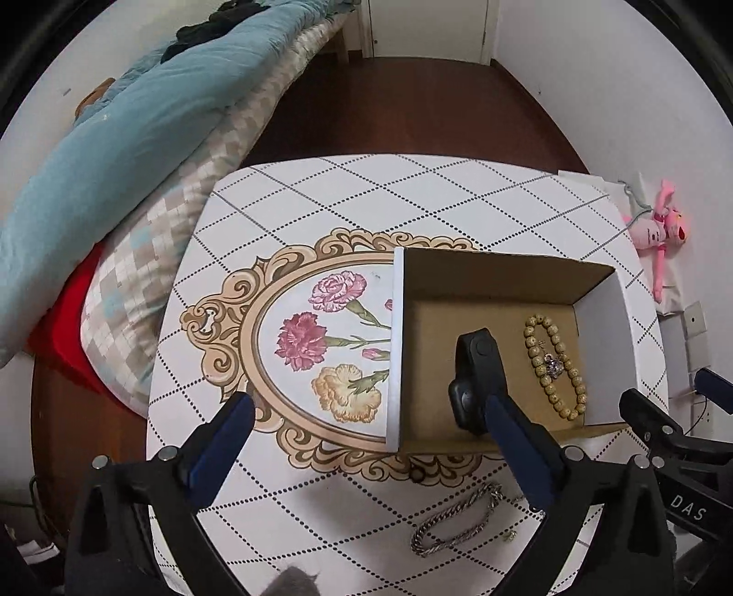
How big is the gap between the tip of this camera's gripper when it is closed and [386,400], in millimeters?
82

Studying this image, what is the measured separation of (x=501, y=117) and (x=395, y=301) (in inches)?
57.10

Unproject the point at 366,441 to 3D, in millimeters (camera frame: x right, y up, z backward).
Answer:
(-2, -97, -194)

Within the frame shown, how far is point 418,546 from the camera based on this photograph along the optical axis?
0.520 ft

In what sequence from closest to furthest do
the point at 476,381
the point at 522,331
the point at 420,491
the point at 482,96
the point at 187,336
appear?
the point at 476,381 < the point at 420,491 < the point at 522,331 < the point at 187,336 < the point at 482,96

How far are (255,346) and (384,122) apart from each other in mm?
1169

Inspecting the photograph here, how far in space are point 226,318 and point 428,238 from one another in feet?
0.671

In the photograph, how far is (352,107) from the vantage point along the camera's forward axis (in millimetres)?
1084

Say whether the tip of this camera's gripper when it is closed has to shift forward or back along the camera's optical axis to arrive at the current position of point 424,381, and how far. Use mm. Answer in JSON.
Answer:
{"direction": "forward", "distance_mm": 76}

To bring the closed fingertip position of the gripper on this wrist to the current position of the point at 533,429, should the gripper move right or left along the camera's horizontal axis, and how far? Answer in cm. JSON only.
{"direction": "right", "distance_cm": 5.6}

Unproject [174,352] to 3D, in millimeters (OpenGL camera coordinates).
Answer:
(-193, -40, -229)

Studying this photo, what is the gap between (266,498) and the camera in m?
0.179

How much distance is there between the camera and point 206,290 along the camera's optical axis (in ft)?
0.825

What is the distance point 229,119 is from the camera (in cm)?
37.5

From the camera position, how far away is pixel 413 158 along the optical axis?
298 mm

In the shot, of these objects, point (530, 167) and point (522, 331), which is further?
point (530, 167)

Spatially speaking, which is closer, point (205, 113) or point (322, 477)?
point (322, 477)

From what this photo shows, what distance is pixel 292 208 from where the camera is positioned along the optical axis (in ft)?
0.918

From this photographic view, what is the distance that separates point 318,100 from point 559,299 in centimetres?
148.7

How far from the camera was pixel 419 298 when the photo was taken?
228 mm

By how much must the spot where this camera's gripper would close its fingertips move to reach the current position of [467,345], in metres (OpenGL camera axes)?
(0.059, 0.014, -0.031)

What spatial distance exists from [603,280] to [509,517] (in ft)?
0.679

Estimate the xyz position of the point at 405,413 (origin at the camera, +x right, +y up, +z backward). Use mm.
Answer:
(27, -76, -199)

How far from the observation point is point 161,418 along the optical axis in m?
0.205

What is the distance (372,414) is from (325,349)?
0.063m

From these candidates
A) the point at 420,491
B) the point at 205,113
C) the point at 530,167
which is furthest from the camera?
the point at 530,167
